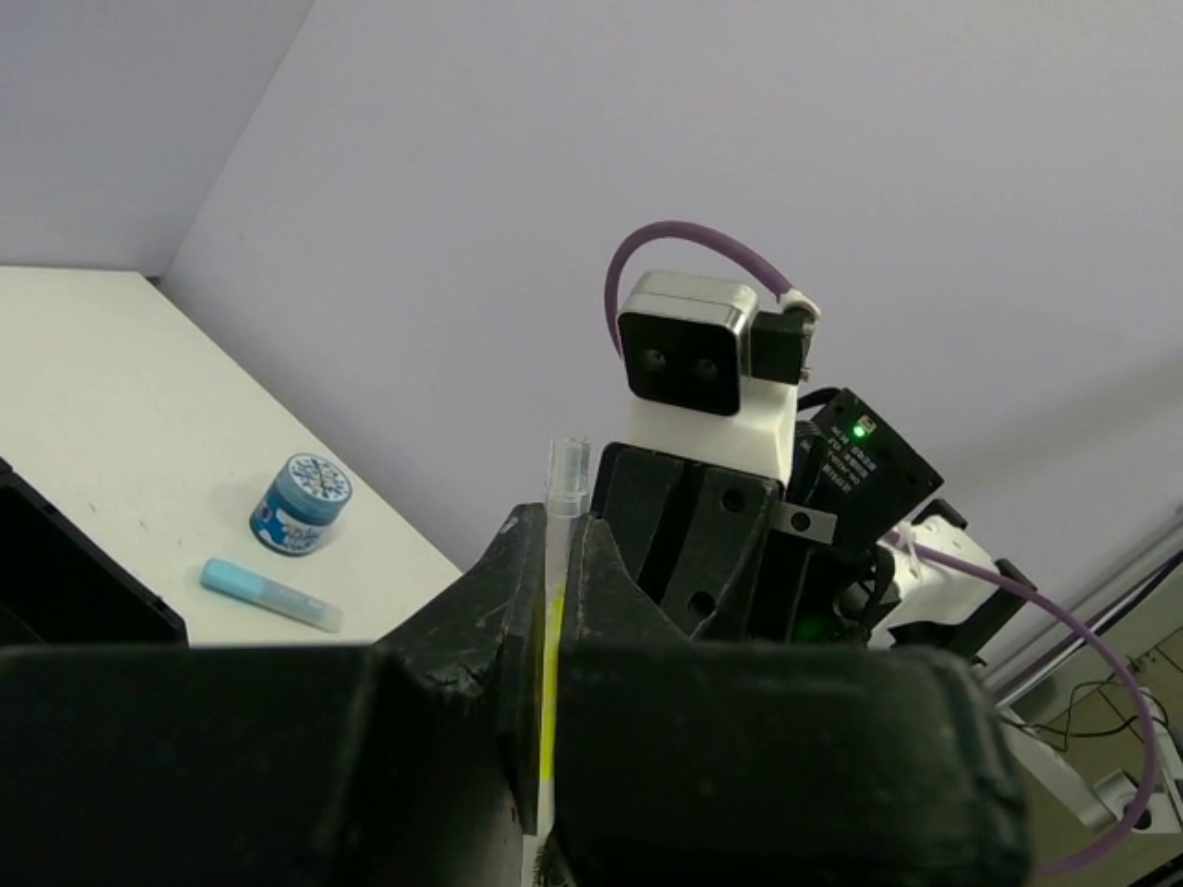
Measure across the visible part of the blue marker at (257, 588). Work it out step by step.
Real span ~ 11.8 cm
Endpoints: (203, 569), (340, 619)
Span in pixels = sqrt((340 - 203)**2 + (619 - 569)**2) = 146 px
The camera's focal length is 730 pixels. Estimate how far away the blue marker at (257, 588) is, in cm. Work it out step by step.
Depth = focal length * real span / span in pixels = 730 * 11.8 / 146 = 59.0 cm
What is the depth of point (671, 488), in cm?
22.9
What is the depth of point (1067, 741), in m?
0.725
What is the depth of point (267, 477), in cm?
71.4
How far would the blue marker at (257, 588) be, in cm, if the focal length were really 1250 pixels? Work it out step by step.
Depth = focal length * real span / span in pixels = 1250 * 11.8 / 146 = 101.0 cm
